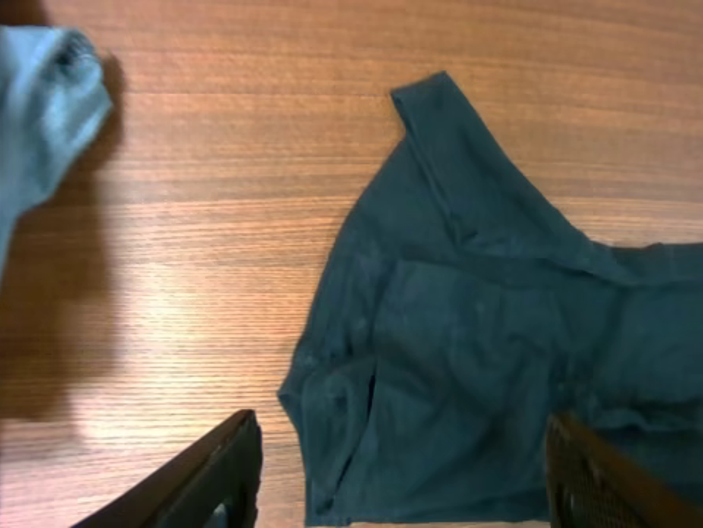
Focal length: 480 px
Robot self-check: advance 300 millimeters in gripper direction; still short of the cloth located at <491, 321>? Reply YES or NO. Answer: NO
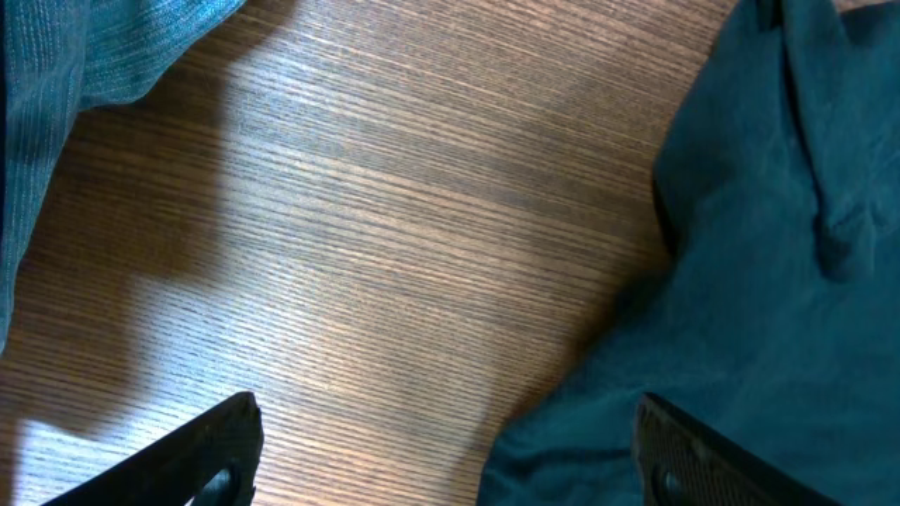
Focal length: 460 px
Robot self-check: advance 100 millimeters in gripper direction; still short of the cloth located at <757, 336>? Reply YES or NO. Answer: NO
